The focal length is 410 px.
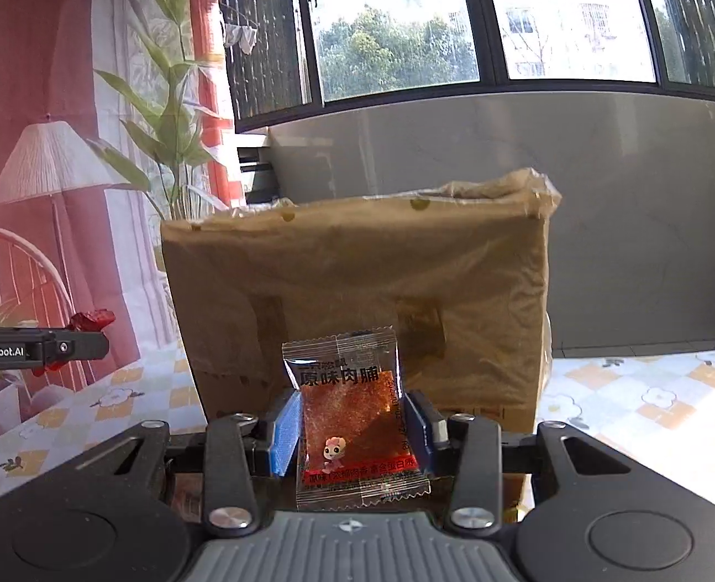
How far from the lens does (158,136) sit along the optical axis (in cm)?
70.2

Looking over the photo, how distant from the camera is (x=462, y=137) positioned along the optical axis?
137.7cm

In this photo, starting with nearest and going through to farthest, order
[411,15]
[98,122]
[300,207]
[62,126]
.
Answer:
[300,207] → [62,126] → [98,122] → [411,15]

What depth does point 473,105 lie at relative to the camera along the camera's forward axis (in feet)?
4.372

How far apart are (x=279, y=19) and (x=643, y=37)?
1.598 m

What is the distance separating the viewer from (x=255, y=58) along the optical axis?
1672 millimetres

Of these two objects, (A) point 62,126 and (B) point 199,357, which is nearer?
(B) point 199,357

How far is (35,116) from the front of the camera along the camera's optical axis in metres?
0.453

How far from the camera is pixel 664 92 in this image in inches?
45.29

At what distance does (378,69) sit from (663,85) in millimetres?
1192

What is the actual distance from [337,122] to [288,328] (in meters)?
1.386

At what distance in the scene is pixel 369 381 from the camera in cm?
13.5

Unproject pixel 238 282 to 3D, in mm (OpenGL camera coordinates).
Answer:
(-86, 6, -291)

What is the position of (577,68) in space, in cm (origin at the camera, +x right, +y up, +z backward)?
(86.6, 87.6, -128.6)

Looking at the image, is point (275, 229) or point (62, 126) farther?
point (62, 126)

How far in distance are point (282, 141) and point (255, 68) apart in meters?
0.476

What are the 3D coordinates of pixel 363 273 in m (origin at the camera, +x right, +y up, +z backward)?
(0.003, 0.010, -0.246)

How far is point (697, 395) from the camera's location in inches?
12.68

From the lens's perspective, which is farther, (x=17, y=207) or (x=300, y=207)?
(x=17, y=207)

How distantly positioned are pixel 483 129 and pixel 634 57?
0.783 metres

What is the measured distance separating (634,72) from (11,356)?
1.903m

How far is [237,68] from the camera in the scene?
1706 mm

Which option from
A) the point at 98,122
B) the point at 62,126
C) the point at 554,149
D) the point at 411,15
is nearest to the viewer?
the point at 62,126
